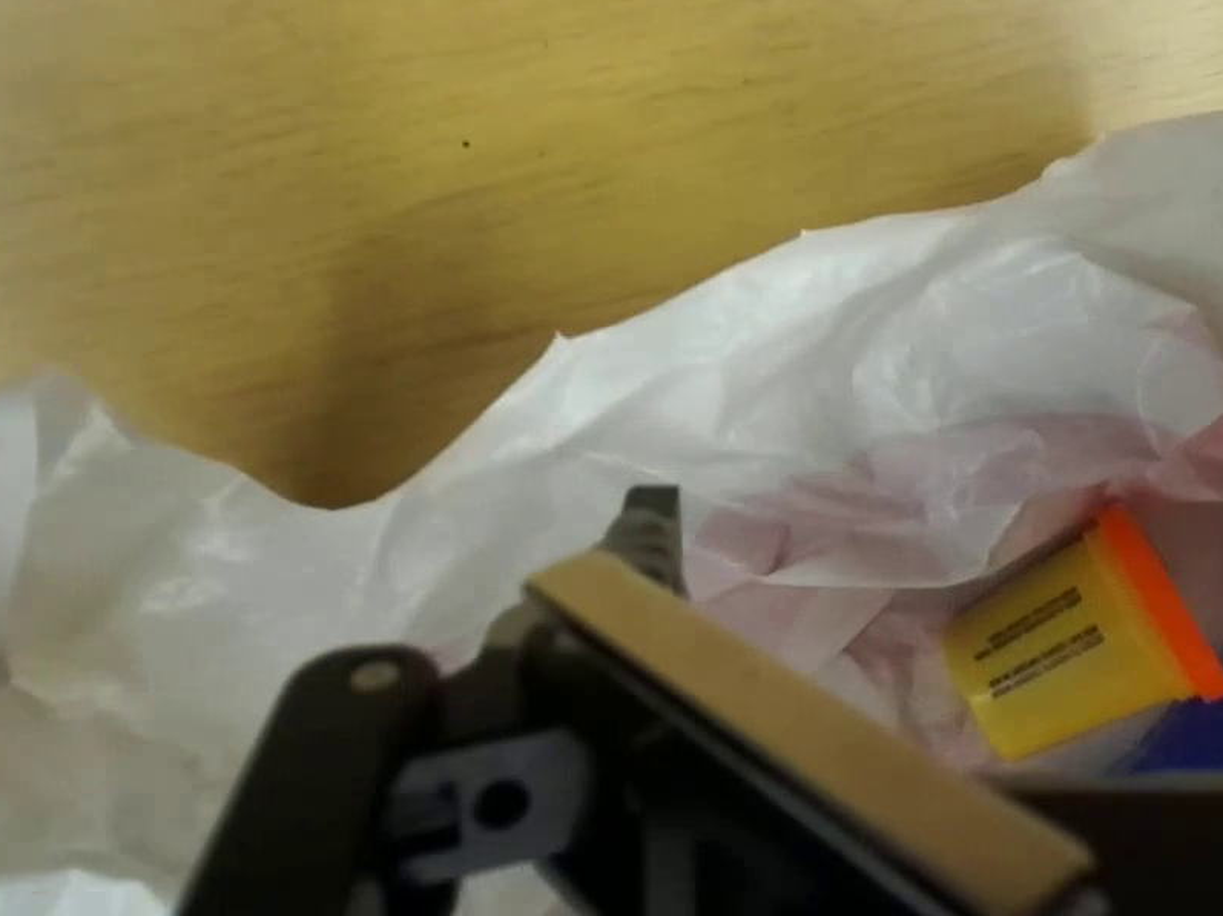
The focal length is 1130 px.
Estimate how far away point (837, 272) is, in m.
0.236
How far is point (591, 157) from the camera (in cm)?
25.6
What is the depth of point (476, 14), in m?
0.245
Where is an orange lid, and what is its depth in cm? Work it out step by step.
Location: (1162, 602)
Endpoints: (1104, 506), (1222, 697)
Span in pixels = √((1222 - 1104)² + (697 - 506)²) = 225 px
Physical span ≈ 4.7 cm
Distance from the camera = focal length · physical span / span in pixels = 1130 · 4.7 / 225 = 23.6 cm
